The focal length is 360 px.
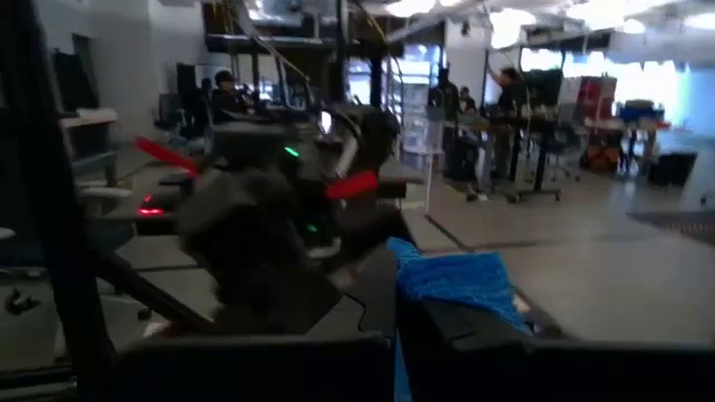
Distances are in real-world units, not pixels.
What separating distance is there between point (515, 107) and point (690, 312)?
2.733 metres

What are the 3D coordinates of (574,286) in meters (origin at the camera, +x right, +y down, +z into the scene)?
(1.462, 0.572, 2.457)

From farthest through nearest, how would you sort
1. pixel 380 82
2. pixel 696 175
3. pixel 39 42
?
1. pixel 696 175
2. pixel 380 82
3. pixel 39 42

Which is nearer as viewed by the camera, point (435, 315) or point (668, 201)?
point (435, 315)

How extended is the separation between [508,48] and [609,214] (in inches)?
107.05

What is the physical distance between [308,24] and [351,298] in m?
5.244

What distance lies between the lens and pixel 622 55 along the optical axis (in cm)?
481.9

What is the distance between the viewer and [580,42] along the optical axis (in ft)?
16.304

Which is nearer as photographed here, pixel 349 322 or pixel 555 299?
pixel 349 322

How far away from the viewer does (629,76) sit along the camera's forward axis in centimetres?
483.7

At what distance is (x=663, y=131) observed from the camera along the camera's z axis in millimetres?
4784

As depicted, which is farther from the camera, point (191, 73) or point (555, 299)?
point (191, 73)

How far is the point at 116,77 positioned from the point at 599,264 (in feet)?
19.474

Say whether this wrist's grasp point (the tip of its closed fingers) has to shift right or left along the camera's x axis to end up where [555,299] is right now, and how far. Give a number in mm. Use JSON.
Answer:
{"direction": "right", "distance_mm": 1236}

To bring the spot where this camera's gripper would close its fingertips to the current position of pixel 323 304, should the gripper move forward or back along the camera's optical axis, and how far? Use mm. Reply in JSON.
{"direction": "forward", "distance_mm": 93}

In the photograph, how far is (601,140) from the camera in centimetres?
523.3

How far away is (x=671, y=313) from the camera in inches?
84.98

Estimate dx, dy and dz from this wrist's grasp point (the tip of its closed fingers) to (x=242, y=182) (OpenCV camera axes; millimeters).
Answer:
(-80, -30, 104)

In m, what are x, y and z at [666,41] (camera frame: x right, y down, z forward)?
(3.901, -2.054, 4.581)

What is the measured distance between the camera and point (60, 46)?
4.507 m

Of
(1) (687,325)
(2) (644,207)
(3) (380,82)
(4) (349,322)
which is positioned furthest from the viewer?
(2) (644,207)

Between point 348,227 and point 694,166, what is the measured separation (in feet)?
20.271

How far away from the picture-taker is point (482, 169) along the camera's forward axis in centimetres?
474.6

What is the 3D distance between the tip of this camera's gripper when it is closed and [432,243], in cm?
312.3

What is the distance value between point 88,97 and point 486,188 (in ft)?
17.192

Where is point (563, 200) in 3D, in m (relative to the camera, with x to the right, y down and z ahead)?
(2.452, -0.027, 4.356)

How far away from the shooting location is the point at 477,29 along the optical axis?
16.853 feet
